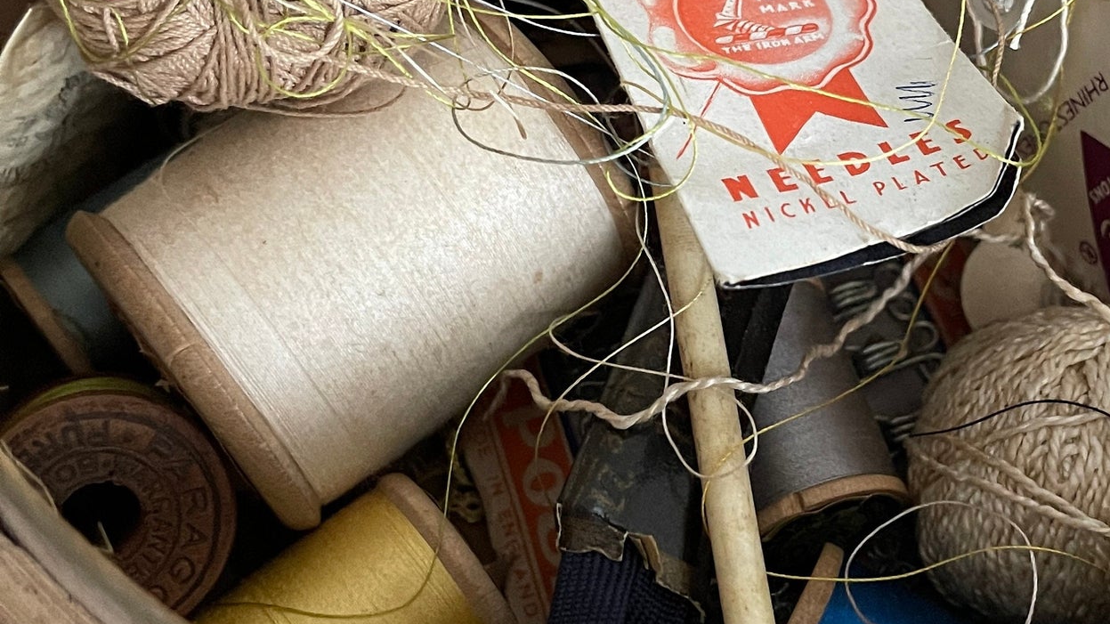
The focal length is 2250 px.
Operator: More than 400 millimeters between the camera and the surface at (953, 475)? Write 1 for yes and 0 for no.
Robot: 0
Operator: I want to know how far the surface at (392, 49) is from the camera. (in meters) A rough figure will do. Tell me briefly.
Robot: The depth of the surface at (392, 49) is 0.26 meters.
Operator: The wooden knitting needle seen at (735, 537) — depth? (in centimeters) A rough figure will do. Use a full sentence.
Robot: Along the camera's viewing axis, the wooden knitting needle seen at (735, 537) is 25 centimeters out.
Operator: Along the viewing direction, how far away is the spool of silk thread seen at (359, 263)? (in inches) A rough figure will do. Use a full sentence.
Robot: The range from the camera to the spool of silk thread seen at (359, 263) is 10 inches.
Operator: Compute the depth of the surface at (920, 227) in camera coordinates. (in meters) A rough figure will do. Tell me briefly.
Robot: The surface at (920, 227) is at a depth of 0.26 meters.
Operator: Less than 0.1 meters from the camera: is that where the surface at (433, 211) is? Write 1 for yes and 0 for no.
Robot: 0
